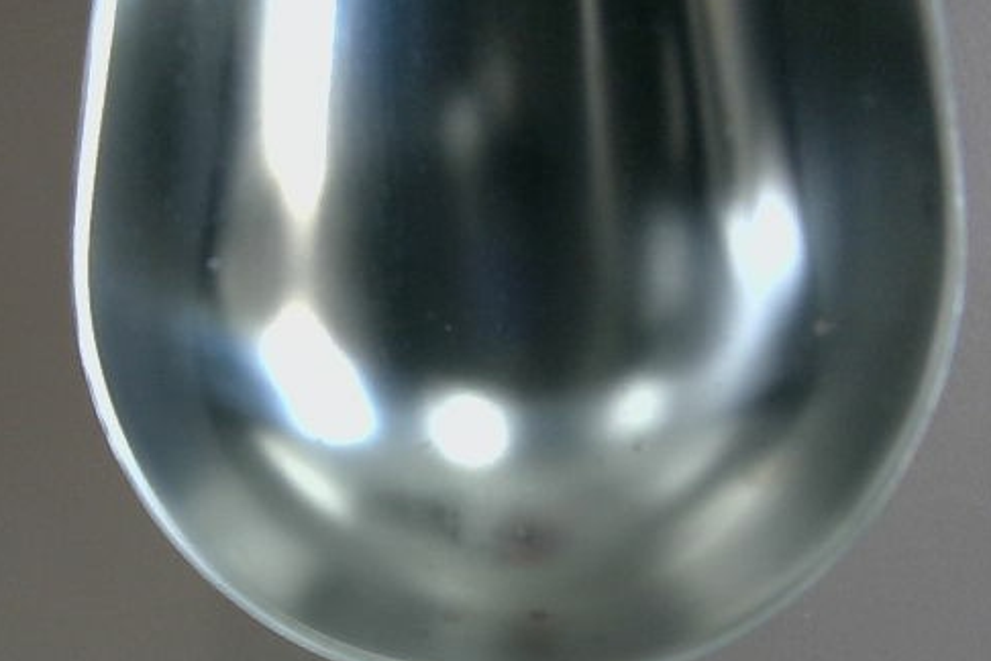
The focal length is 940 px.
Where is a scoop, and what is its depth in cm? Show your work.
Pixel: (518, 296)
Opposite edges: (115, 450), (912, 450)
Apparent span = 912 − 115 = 797 px
Actual span ≈ 9.9 cm
Distance from the camera = focal length × actual span ÷ apparent span = 940 × 9.9 ÷ 797 = 11.7 cm
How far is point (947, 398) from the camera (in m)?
0.298
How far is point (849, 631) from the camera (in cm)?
32.2
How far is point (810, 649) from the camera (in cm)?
32.4
